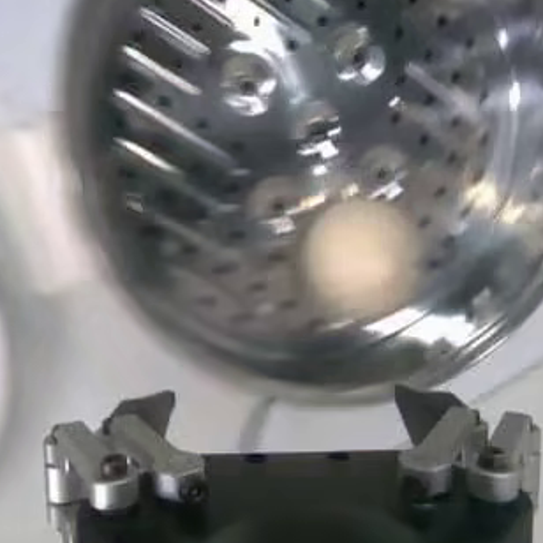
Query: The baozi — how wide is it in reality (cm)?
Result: Approx. 7 centimetres.
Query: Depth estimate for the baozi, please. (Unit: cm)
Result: Approx. 35 centimetres.
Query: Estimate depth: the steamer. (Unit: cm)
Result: Approx. 36 centimetres.
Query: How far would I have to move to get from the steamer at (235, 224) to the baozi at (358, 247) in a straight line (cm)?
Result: Approx. 8 centimetres.
